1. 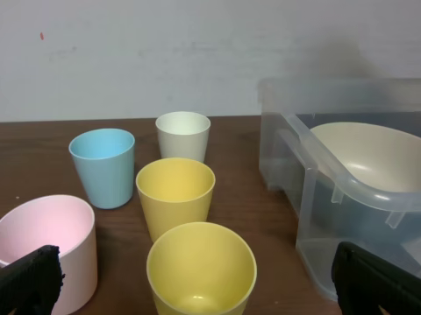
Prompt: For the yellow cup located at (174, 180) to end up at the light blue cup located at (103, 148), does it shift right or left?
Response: Left.

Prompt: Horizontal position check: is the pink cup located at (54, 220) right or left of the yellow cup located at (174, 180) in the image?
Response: Left.

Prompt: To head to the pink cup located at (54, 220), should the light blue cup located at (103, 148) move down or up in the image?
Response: Down.

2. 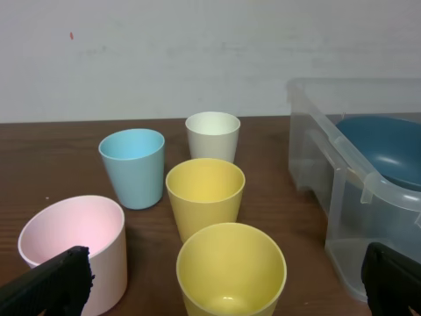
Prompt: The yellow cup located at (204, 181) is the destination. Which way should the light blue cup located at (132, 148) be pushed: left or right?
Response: Right.

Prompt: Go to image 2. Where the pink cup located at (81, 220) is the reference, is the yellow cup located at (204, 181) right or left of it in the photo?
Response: Right.

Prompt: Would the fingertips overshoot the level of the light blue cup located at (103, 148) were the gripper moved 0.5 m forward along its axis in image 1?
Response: Yes.

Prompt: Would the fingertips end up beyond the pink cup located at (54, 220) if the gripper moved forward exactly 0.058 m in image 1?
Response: No.

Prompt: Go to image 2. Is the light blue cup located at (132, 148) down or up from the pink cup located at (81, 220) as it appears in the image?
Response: Up.

